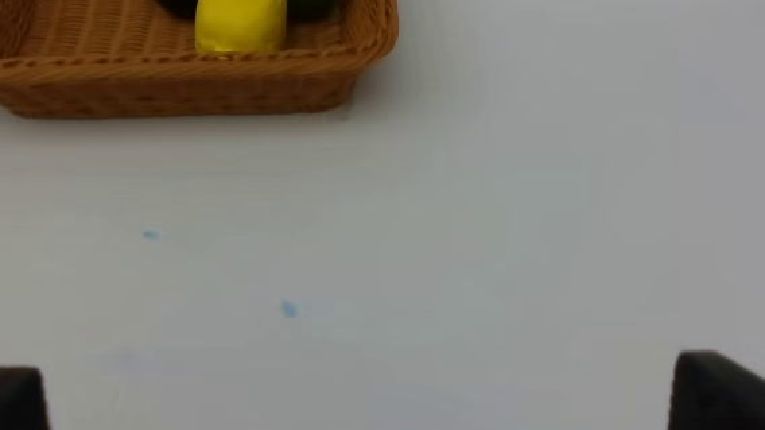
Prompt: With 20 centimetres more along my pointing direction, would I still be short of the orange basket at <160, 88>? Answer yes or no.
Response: yes

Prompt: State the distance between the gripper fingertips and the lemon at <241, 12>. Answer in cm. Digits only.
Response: 42.8

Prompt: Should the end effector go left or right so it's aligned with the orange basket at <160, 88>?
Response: left

